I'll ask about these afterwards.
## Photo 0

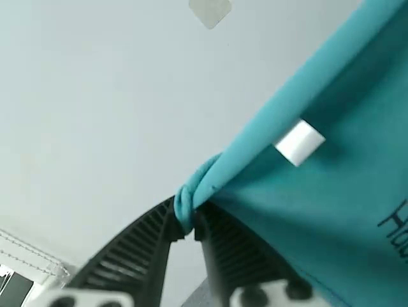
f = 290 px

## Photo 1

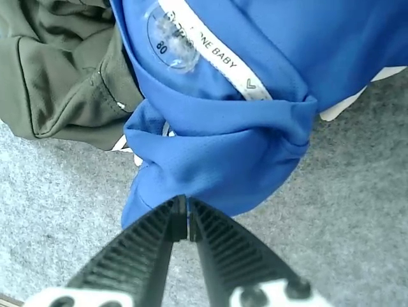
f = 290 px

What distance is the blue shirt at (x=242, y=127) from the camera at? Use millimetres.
~119 millimeters.
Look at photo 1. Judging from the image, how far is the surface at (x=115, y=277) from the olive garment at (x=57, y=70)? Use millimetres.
~142 millimeters.
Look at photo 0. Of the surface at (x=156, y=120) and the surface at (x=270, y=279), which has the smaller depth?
The surface at (x=270, y=279).
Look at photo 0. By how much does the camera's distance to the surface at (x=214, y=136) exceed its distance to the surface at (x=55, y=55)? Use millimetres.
~101 millimeters.
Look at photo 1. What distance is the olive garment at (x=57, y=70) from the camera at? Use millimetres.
~176 millimeters.
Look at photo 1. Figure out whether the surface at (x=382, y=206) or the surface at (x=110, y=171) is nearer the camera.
The surface at (x=382, y=206).
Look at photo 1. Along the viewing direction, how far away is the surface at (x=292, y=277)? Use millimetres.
~81 millimeters.
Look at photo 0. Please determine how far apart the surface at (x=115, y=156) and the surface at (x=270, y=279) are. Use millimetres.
~520 millimeters.
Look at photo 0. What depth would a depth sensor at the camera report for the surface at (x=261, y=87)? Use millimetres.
~569 millimeters.
